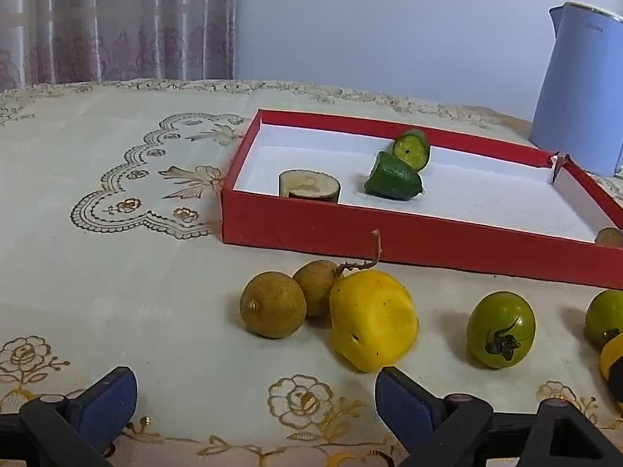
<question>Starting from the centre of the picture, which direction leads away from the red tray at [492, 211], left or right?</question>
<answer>left</answer>
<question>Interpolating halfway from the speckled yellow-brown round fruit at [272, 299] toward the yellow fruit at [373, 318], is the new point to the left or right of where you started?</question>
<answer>right</answer>
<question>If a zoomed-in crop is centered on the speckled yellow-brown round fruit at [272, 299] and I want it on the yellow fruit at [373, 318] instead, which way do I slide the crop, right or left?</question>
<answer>right</answer>
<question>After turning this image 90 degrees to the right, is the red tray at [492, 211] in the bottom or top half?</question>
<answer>bottom</answer>
